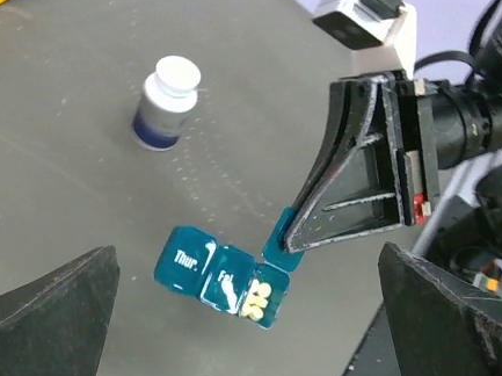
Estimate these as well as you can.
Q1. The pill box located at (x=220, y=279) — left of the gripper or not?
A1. yes

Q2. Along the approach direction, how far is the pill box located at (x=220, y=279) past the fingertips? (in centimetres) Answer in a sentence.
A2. Measured along the approach axis, the fingertips are short of the pill box located at (x=220, y=279) by 6.1 centimeters.

